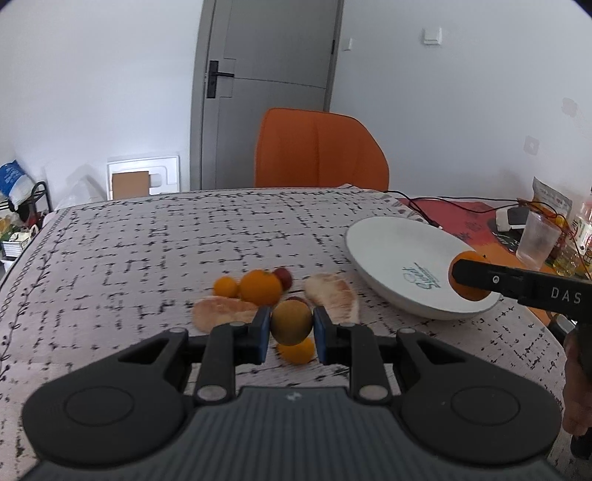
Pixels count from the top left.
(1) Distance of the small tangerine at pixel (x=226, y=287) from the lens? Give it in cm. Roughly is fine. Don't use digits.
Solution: Twenty-four centimetres
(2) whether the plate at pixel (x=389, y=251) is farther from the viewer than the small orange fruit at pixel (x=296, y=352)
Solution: Yes
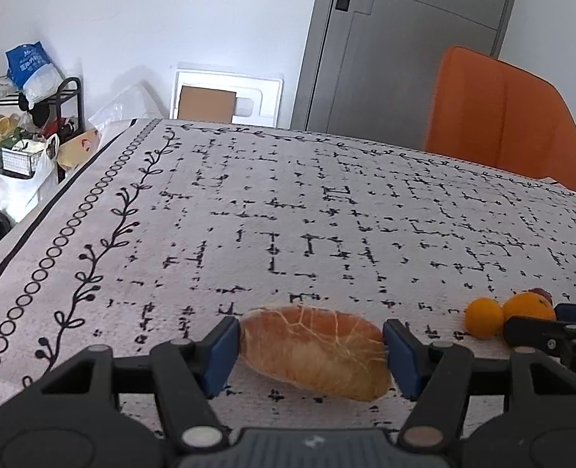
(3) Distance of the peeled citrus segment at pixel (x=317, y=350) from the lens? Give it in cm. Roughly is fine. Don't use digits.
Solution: Thirteen centimetres
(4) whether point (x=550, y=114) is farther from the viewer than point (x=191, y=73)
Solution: No
